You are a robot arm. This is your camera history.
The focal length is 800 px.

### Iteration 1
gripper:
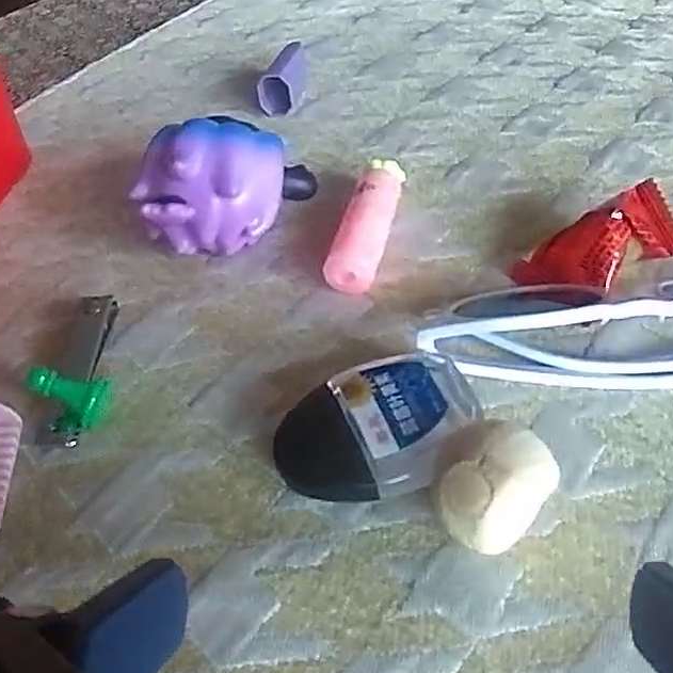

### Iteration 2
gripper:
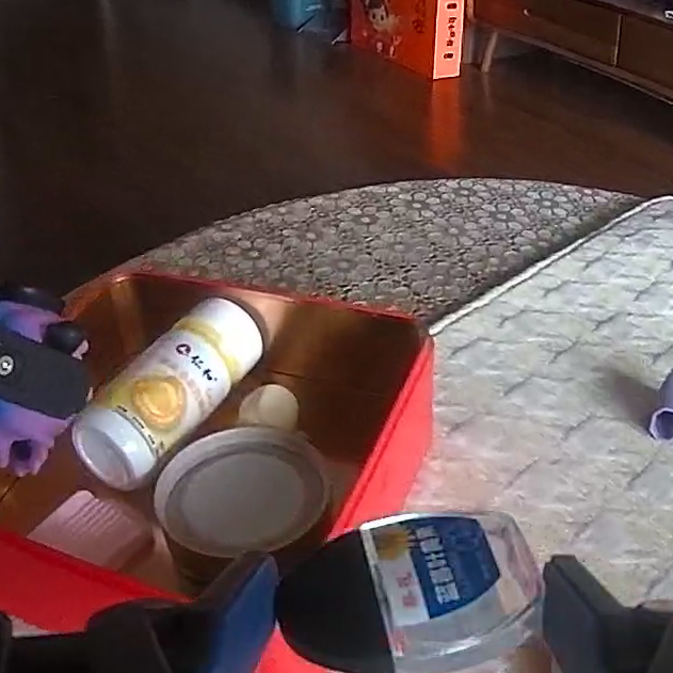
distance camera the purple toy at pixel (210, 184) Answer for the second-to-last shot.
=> 9.5 in
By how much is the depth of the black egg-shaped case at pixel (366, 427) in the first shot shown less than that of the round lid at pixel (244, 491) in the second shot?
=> 5.4 in
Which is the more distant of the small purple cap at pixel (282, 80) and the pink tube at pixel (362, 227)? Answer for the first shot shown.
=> The small purple cap
